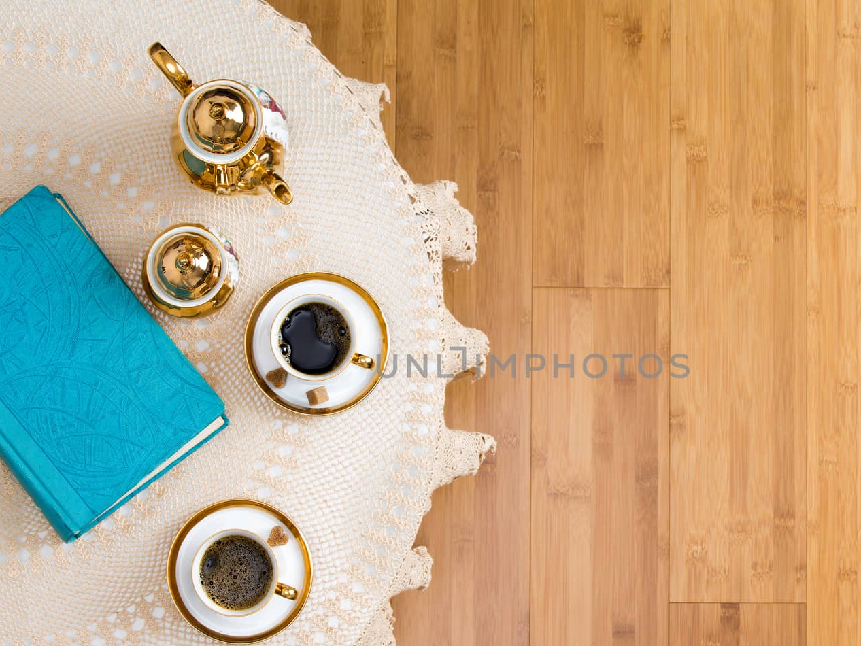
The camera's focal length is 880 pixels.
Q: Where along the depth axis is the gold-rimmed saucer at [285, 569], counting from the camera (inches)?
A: 29.1 inches
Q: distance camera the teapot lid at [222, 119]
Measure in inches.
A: 27.1 inches
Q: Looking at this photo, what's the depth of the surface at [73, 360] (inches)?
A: 28.6 inches
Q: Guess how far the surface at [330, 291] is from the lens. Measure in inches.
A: 29.8 inches
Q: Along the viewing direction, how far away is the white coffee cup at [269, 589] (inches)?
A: 28.5 inches
